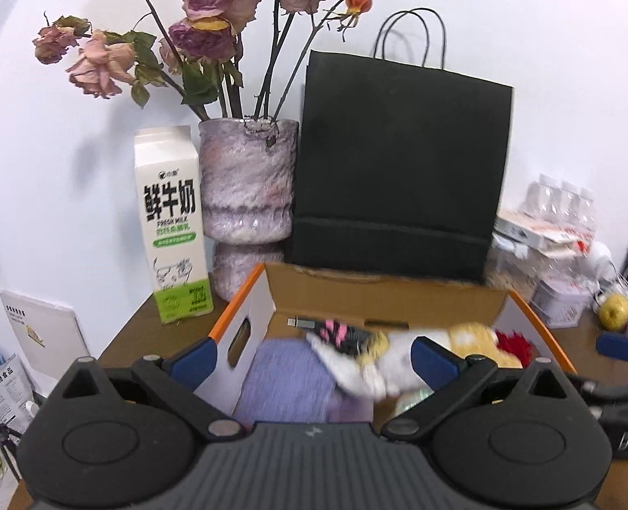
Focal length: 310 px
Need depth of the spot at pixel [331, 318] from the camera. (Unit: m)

0.372

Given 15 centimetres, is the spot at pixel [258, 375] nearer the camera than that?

No.

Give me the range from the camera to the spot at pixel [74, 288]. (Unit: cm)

53.6

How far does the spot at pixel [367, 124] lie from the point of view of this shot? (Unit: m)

0.309

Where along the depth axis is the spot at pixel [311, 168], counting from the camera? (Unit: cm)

33.0

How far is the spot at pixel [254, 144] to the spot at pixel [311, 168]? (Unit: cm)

7.0

